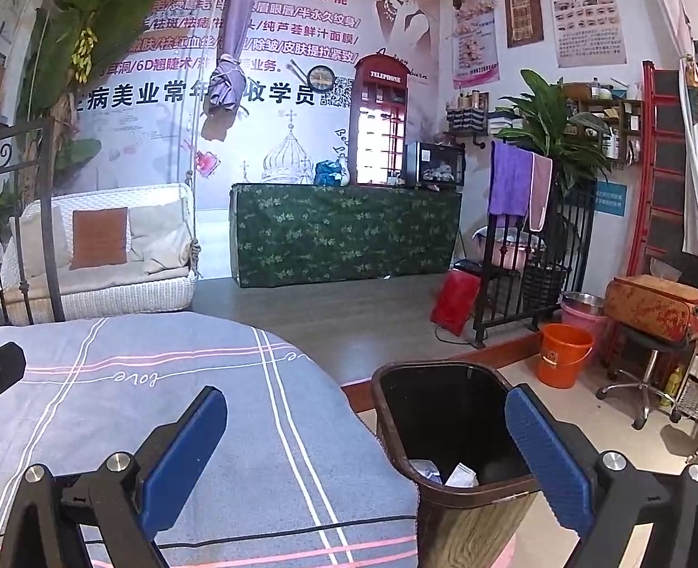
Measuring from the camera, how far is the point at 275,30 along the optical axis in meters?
2.275

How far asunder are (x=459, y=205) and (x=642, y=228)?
1704mm

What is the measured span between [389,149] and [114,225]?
2.271 meters

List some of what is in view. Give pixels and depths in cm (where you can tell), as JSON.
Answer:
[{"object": "black metal rack", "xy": [531, 265], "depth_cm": 175.4}, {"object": "brown wood-grain trash bin", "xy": [457, 525], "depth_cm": 28.7}, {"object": "orange bucket", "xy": [565, 356], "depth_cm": 139.7}, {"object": "black cable", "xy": [282, 534]}, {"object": "case", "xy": [655, 311], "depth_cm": 102.0}]

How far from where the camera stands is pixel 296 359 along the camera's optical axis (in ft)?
1.547

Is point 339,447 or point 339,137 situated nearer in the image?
point 339,447

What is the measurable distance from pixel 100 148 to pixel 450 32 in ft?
10.855

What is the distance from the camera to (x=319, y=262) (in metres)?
2.520

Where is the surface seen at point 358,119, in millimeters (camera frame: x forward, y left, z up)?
(2719, -69, 1391)

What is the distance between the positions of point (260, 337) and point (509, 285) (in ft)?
5.184

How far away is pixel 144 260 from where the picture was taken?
4.957 feet

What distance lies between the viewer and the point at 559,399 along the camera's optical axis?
52.97 inches

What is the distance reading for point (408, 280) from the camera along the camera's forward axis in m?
2.707

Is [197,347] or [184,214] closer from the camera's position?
[197,347]

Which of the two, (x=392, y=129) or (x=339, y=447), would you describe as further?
(x=392, y=129)

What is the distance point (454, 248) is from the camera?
2.993m

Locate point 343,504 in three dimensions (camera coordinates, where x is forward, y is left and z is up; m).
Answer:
(0.225, 0.007, -0.166)

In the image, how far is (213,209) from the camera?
2.520 meters
